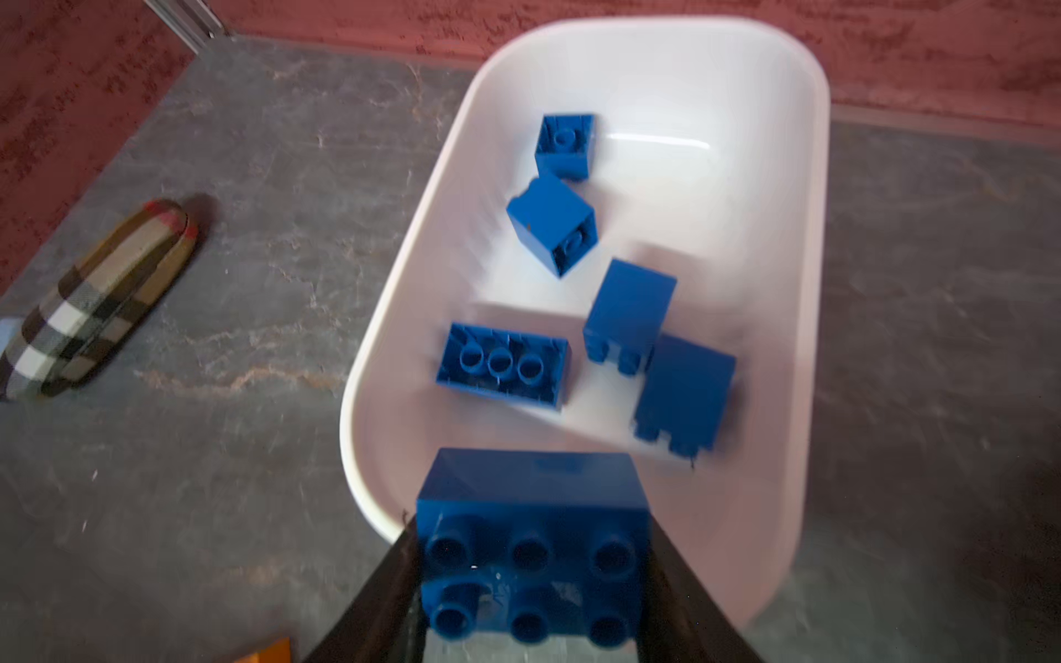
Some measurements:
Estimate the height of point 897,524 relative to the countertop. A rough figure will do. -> Roughly 0.00 metres
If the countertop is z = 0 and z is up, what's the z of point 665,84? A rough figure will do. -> Roughly 0.04 metres
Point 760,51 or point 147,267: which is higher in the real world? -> Point 760,51
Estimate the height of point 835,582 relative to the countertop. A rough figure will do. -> Roughly 0.00 metres
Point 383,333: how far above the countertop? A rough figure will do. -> Roughly 0.06 metres
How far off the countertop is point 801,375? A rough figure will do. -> Roughly 0.07 metres
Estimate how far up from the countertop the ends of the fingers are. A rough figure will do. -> Roughly 0.10 metres
